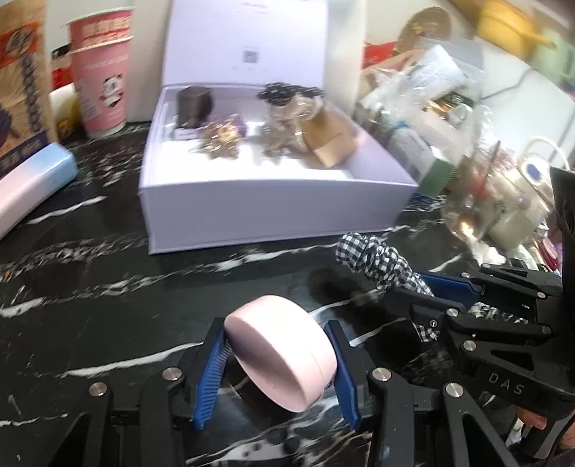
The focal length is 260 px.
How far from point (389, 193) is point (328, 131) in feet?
0.36

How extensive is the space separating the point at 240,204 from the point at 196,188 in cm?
3.3

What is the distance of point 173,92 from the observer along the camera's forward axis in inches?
10.59

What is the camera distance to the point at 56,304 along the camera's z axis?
0.12 meters

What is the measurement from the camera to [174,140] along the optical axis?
0.27 m

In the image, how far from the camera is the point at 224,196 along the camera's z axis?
15.7cm

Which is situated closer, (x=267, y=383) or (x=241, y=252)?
(x=267, y=383)

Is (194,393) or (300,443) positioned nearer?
(194,393)

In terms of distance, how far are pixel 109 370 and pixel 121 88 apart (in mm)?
321

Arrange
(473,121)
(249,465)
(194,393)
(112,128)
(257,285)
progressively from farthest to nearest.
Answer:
(473,121) > (112,128) > (257,285) > (249,465) > (194,393)

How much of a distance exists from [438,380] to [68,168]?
386 mm

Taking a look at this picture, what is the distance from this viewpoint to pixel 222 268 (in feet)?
0.57

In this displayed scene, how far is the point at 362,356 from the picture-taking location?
8.6 cm

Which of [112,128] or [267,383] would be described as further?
[112,128]

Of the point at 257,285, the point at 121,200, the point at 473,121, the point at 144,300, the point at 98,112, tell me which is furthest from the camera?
the point at 473,121

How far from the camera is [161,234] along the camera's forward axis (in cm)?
16.0

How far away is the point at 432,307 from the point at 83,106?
413 mm

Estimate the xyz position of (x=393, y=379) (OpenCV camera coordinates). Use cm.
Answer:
(3.7, 4.8, 7.1)

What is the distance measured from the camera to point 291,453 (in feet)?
0.33

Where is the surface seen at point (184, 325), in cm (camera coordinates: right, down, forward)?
(-6.3, 5.5, 14.0)

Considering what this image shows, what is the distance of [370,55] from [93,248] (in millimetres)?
481

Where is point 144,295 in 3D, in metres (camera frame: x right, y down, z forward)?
(-0.094, 0.039, 0.145)

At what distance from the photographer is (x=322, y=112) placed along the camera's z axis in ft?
0.95
